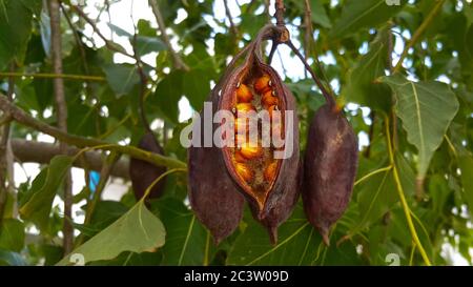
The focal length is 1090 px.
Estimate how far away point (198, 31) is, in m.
0.701
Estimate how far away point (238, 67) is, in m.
0.389
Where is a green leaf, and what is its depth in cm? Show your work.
Location: (123, 237)
Edge pixels: (57, 264), (161, 222)
Size in the image = √((161 - 57)² + (264 - 222)²) = 112 px
Physical size ≈ 4.6 cm
Distance = focal length × physical size / size in the image = 1090 × 4.6 / 112 = 44.8 cm
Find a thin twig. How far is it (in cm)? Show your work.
Location: (404, 197)
Edge pixels: (386, 117), (427, 265)
Size in the image = √((427 - 386)² + (265 - 117)²) = 154 px
Physical size ≈ 6.6 cm
Distance = focal length × physical size / size in the image = 1090 × 6.6 / 154 = 46.7 cm
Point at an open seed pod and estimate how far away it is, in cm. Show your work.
Location: (256, 157)
Edge pixels: (261, 31), (273, 241)
Size in the image = √((273 - 261)² + (241 - 31)²) = 210 px
Physical size ≈ 7.7 cm
Distance = focal length × physical size / size in the image = 1090 × 7.7 / 210 = 40.0 cm
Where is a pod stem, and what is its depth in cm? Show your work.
Location: (314, 77)
Edge pixels: (289, 40), (335, 106)
Size in the image = √((335 - 289)² + (106 - 40)²) = 80 px
Physical size ≈ 3.2 cm
Distance = focal length × physical size / size in the image = 1090 × 3.2 / 80 = 43.6 cm
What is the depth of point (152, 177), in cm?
54.9
